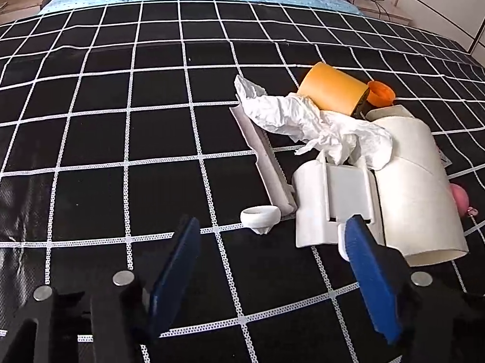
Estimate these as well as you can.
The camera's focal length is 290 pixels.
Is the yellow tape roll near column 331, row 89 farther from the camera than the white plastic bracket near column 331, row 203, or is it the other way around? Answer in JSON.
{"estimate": "yellow tape roll"}
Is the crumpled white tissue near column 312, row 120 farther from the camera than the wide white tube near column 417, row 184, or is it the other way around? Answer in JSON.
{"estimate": "crumpled white tissue"}
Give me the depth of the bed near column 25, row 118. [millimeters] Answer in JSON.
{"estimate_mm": 168}
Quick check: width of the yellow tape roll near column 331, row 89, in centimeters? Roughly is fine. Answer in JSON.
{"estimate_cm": 4}
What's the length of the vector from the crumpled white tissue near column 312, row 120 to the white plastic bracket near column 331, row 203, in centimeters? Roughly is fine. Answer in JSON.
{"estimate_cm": 5}
